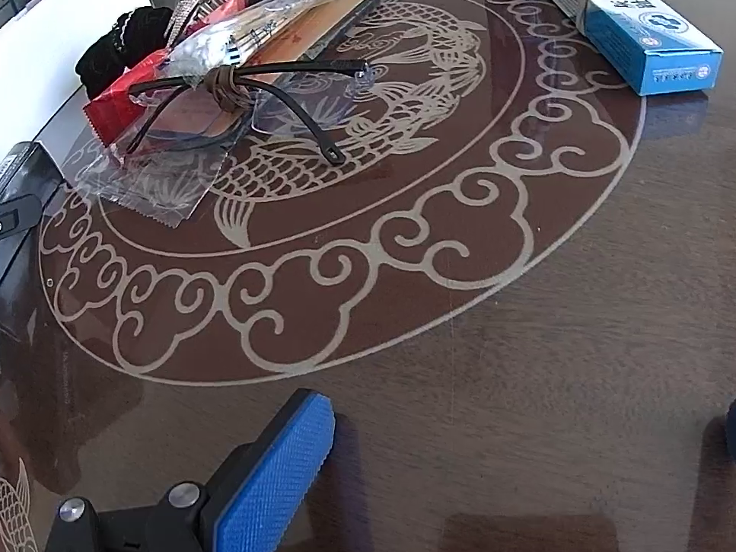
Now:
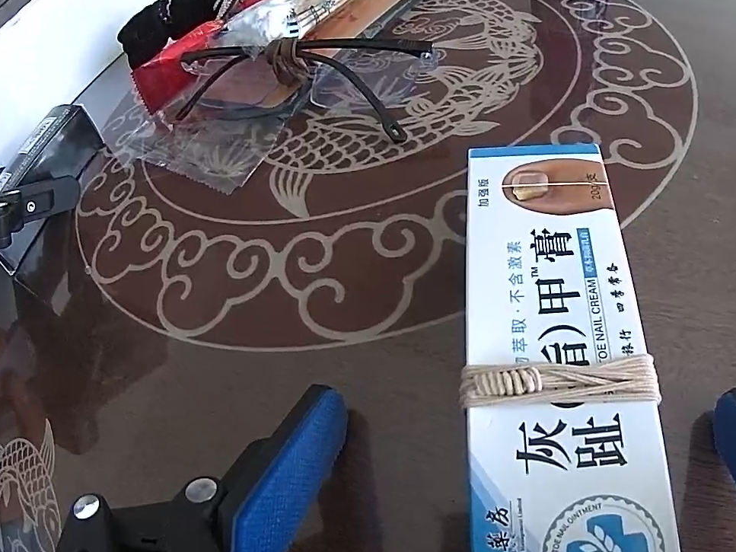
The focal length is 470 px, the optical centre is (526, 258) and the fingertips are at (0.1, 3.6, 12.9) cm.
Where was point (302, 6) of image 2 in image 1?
[242, 31]
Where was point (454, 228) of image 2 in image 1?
[390, 251]
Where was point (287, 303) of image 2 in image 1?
[230, 336]
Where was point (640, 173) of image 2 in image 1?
[583, 181]
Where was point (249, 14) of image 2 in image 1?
[190, 42]
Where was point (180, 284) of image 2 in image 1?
[132, 320]
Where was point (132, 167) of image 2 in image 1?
[89, 201]
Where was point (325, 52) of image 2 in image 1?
[264, 77]
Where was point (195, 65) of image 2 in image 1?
[142, 96]
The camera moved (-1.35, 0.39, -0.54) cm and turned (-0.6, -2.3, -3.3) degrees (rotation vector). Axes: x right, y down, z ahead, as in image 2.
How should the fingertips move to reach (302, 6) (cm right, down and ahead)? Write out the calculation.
In image 1: (242, 31)
Lens distortion: too large to triangulate
Depth by eye: about 18.4 cm
Right of the camera: about -10.8 cm
Down from the camera: about -12.2 cm
From the fingertips = (right, down, depth) - fingertips = (-10.8, -12.2, 18.4) - (0.1, 3.6, 12.9) = (-10.9, -15.8, 5.5) cm
Would closing now pinch that exact spot? no
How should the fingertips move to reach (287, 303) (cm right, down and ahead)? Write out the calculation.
In image 1: (230, 336)
Lens distortion: too large to triangulate
Depth by eye: about 13.5 cm
Right of the camera: about -7.6 cm
Down from the camera: about 1.4 cm
From the fingertips = (right, down, depth) - fingertips = (-7.6, 1.4, 13.5) - (0.1, 3.6, 12.9) = (-7.7, -2.2, 0.6) cm
Would closing now pinch that exact spot? no
